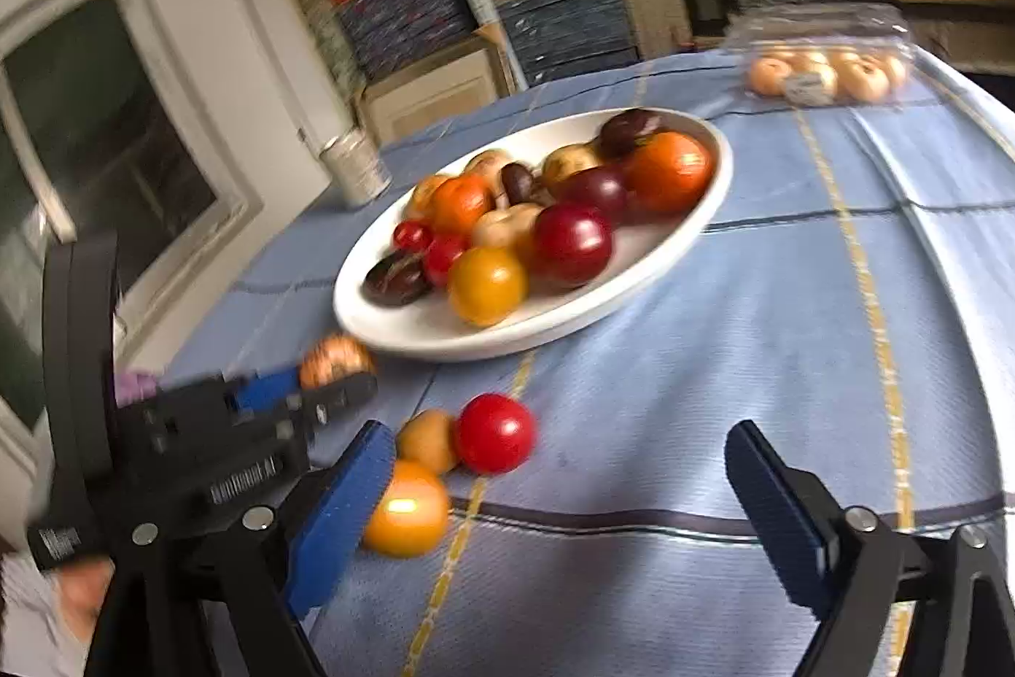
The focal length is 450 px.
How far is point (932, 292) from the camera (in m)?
0.15
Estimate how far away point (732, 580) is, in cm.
10.8
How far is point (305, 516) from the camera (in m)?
0.07
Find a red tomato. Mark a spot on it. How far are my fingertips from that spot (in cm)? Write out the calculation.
Where the fingertips would meet: pixel (561, 429), depth: about 12.9 cm
Red tomato: pixel (496, 433), depth: about 15.8 cm
Forward = object depth - fingertip depth = 15.8 - 12.9 = 2.9 cm
Right of the fingertips: about -2.4 cm
Down from the fingertips: about 1.0 cm
Straight-line distance = sqrt(forward^2 + right^2 + down^2) = sqrt(2.9^2 + (-2.4)^2 + 1.0^2) = 3.9 cm
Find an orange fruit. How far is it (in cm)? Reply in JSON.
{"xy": [408, 508], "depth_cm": 14.2}
